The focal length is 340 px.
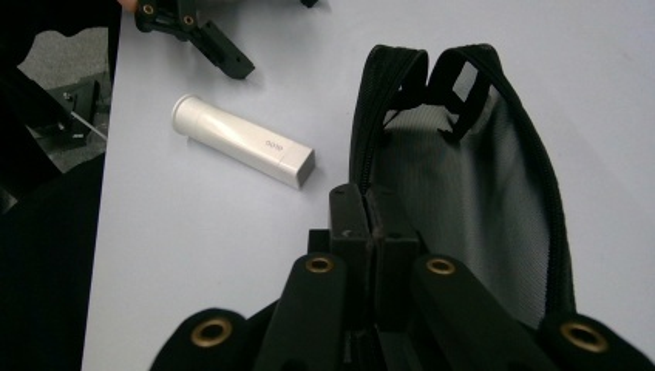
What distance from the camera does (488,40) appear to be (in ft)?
0.81

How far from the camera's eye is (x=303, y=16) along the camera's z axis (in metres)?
0.28

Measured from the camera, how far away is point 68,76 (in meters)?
1.31

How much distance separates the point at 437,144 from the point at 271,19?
0.581ft

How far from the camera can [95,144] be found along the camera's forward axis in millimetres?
1111

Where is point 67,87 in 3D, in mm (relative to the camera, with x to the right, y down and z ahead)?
(-971, -366, 1246)

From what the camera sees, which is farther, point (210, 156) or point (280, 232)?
point (210, 156)

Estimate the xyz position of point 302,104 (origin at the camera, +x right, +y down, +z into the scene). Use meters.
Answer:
(-0.017, -0.055, 0.228)

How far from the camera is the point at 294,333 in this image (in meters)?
0.05

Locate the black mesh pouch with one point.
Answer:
(464, 201)

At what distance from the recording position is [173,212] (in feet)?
0.63

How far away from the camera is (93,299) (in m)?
0.17

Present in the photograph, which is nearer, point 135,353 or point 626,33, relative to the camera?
point 135,353

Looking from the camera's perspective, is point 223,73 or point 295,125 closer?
point 295,125

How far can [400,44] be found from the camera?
0.824 feet

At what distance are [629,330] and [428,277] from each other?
0.490 feet

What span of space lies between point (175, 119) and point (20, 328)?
146mm

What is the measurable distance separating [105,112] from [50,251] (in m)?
1.19
